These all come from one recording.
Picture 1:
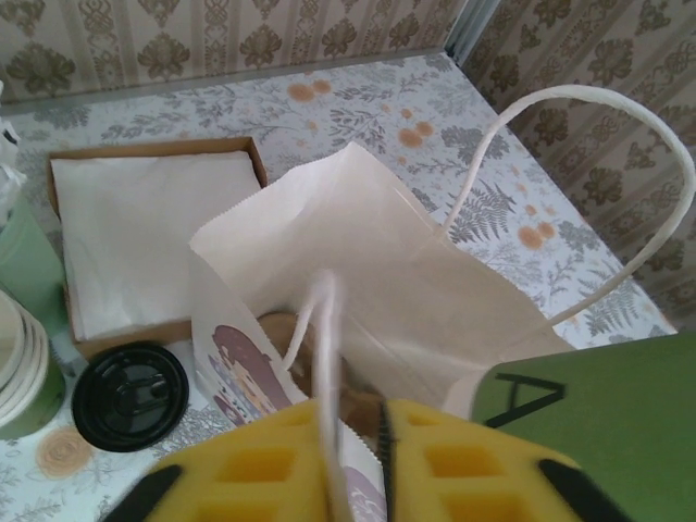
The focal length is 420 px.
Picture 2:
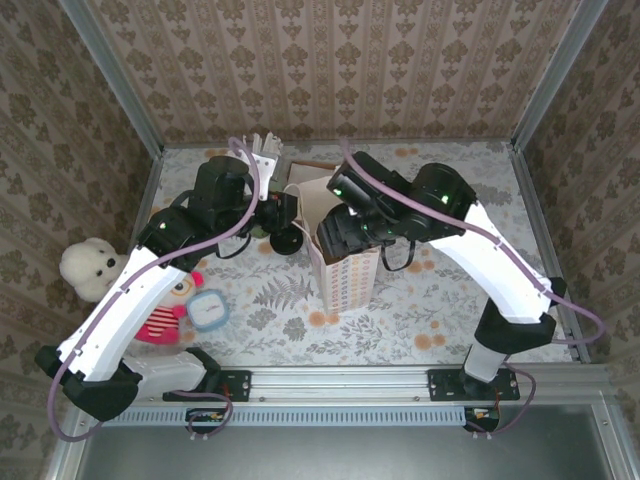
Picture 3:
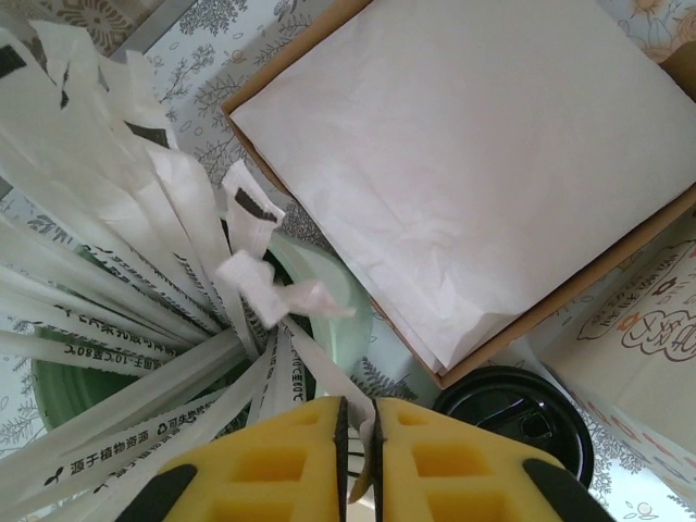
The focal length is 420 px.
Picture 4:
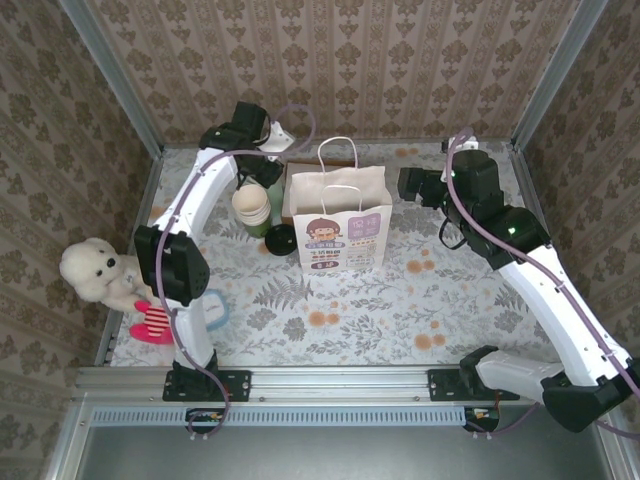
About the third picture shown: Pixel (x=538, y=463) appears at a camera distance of 6.3 centimeters.
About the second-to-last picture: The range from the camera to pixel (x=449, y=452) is 7.1 centimeters.
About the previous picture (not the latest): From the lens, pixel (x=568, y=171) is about 23.1 centimeters away.
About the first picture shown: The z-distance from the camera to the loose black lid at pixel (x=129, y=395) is 37.0 centimeters.
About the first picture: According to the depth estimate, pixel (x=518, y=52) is 77.0 centimeters from the camera.
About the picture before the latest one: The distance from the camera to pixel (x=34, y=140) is 8.1 centimeters.
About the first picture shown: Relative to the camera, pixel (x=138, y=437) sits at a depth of 34.9 centimeters.
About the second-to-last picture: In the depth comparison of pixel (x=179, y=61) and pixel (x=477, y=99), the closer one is pixel (x=477, y=99).
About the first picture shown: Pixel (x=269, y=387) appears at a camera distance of 20.5 centimeters.
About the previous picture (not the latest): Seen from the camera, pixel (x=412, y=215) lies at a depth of 24.2 centimeters.
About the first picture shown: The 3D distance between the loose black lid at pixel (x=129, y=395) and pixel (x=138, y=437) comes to 4.0 centimeters.
